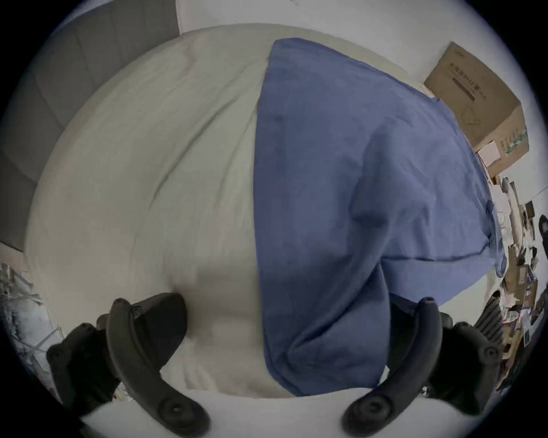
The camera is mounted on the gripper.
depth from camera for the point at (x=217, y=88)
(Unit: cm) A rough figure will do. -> Depth: 12cm.
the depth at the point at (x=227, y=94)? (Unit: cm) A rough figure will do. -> The camera is 12cm from the point at (x=227, y=94).
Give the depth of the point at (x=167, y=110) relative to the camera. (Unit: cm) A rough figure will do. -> Roughly 11cm from the viewpoint.
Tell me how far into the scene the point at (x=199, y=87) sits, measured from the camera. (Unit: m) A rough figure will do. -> About 0.12m.
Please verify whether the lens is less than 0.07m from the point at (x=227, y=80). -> no
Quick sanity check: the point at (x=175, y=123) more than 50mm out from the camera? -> yes
